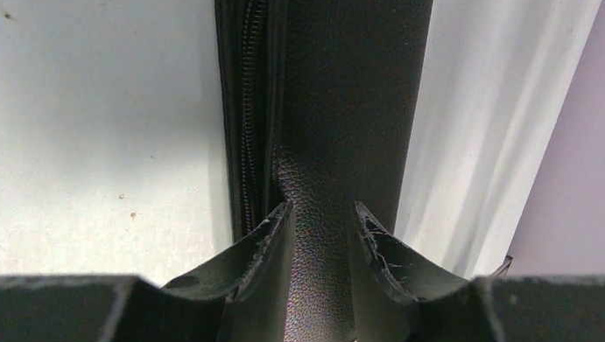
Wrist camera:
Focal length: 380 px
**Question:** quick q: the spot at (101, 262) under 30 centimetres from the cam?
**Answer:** Yep

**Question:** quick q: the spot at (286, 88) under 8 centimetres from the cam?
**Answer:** Nope

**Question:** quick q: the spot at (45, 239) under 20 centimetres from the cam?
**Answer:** Yep

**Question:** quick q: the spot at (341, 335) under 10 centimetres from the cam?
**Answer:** Nope

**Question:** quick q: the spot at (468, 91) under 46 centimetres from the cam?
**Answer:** Yep

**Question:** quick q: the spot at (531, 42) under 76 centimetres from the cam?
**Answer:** Yep

